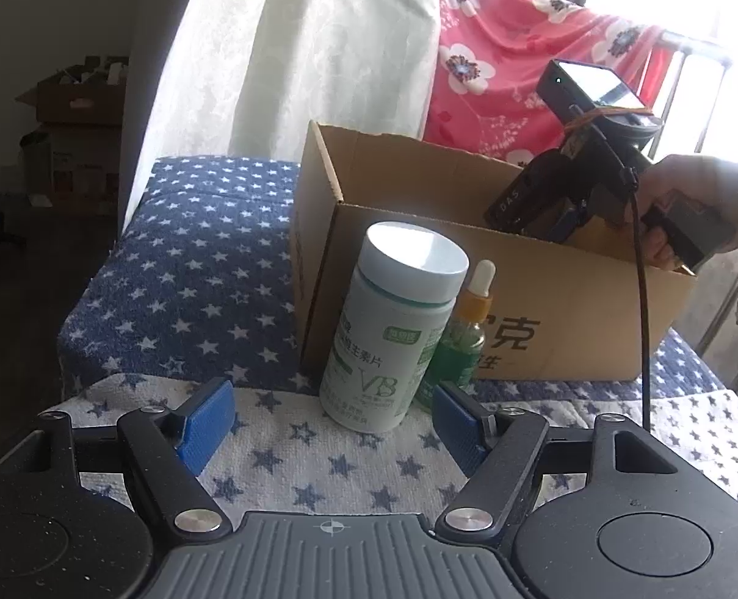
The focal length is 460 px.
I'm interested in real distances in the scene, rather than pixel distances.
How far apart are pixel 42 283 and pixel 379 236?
3.648 ft

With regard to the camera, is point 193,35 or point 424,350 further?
point 193,35

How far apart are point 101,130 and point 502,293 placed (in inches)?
51.05

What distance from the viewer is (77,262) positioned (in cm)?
106.3

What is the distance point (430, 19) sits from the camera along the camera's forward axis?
1103 mm

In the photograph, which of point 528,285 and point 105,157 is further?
point 105,157

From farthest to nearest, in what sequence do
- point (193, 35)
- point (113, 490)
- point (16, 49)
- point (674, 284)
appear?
point (16, 49) > point (193, 35) > point (674, 284) > point (113, 490)

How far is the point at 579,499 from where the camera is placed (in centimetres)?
6.6

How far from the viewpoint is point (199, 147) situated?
0.67 m

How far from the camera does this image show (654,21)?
3.340ft

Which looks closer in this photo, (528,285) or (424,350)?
(424,350)

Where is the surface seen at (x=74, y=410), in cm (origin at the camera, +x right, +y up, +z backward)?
(-15.9, -6.3, -20.7)

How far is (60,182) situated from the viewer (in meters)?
1.19

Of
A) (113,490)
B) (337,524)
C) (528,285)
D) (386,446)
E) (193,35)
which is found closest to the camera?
(337,524)

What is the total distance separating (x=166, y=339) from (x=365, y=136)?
0.877ft

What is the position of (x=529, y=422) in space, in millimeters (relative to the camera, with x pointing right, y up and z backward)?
(37, -28, -97)

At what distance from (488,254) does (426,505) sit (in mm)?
142

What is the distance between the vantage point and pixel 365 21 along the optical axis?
104.9 centimetres

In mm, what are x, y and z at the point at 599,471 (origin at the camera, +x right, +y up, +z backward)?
(43, -32, -73)

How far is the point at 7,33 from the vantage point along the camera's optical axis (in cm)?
108.1

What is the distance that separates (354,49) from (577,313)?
1.05 m

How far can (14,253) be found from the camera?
1002 millimetres

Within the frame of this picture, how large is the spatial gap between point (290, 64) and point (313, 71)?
0.11m
